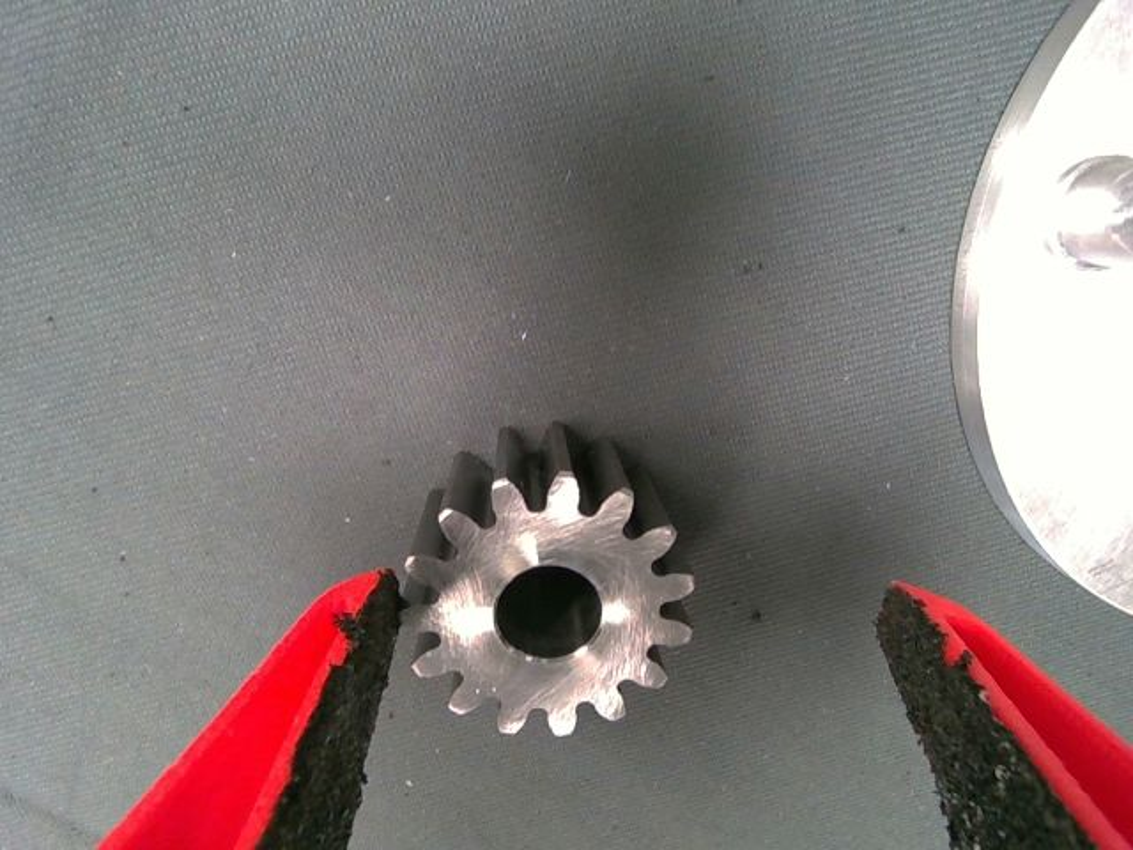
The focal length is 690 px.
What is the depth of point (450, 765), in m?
0.130
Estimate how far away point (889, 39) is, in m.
0.101
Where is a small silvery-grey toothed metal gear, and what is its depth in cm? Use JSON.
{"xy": [537, 556], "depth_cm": 9.2}
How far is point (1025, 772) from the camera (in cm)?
6.5
